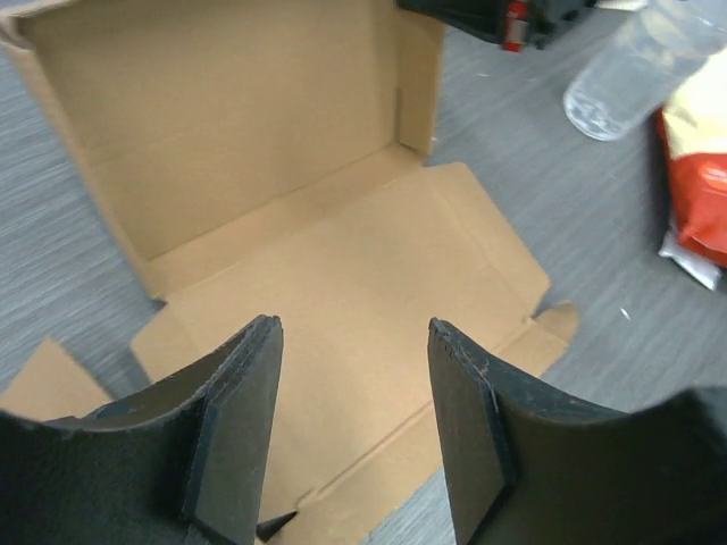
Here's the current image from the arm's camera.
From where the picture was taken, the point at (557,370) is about 0.29 m away.
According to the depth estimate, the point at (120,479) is 0.05 m from the camera.
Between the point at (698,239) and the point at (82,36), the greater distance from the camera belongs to the point at (698,239).
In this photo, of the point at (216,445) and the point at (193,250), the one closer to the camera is the point at (216,445).
